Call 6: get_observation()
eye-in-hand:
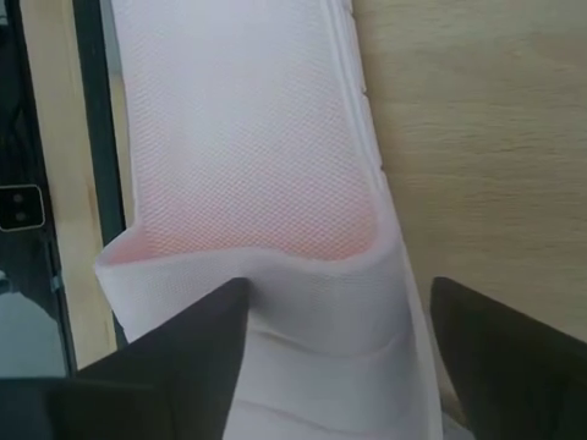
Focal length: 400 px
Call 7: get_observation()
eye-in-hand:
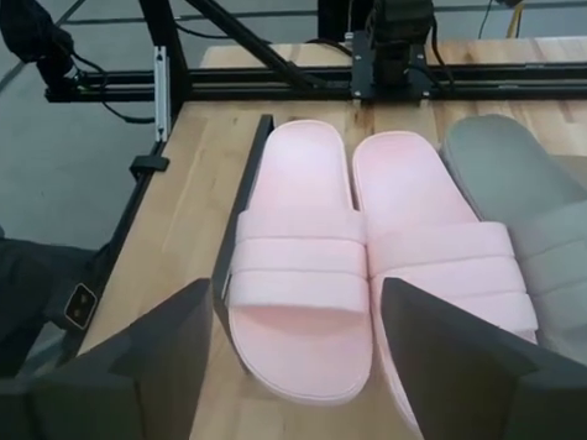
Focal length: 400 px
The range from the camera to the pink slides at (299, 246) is 10.3 inches.
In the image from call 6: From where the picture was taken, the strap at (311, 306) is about 4.5 inches away.
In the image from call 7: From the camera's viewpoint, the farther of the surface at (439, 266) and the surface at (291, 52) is the surface at (291, 52).
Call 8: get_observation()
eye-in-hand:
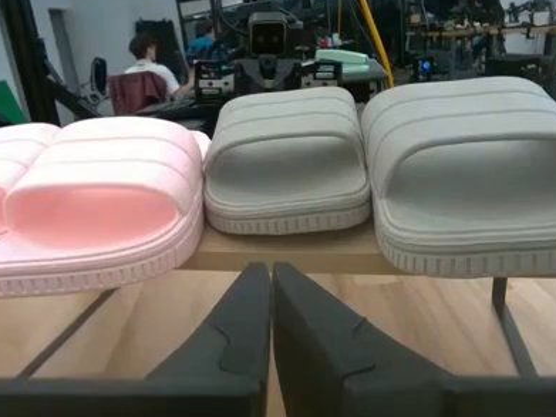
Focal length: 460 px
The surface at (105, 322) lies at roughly 17.8 inches from the camera.
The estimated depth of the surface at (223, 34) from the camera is 23.4 inches.
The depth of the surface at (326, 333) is 2.8 inches.
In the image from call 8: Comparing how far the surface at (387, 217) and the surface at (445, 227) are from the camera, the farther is the surface at (387, 217).
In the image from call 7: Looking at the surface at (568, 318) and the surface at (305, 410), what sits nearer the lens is the surface at (568, 318).
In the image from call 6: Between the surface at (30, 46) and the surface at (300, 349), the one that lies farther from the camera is the surface at (30, 46).
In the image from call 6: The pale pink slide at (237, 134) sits 5.2 inches from the camera.
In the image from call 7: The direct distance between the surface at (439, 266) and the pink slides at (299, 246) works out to 3.4 inches.
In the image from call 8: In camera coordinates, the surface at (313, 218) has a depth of 9.1 inches.
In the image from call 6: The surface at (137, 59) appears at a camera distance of 5.3 inches.
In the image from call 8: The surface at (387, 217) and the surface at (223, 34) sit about 18.5 inches from each other.
